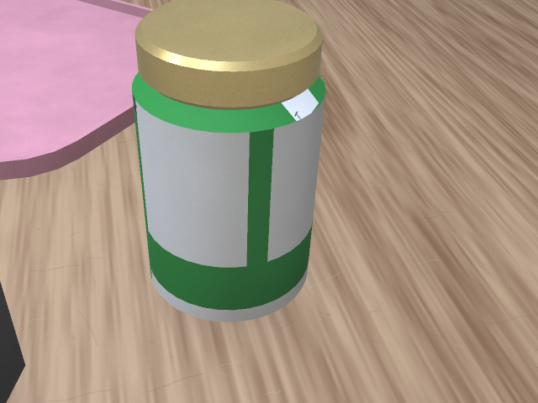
Distance (the jar at column 229, row 152, the spot at pixel column 398, row 112)	21.1 centimeters
depth of the jar at column 229, row 152	18.6 centimeters
distance camera to the spot at pixel column 280, row 74	17.9 centimeters
the spot at pixel column 214, row 14 vs the spot at pixel column 529, row 253 farther	the spot at pixel column 529, row 253
viewer distance to the spot at pixel column 64, row 310	24.0 centimeters
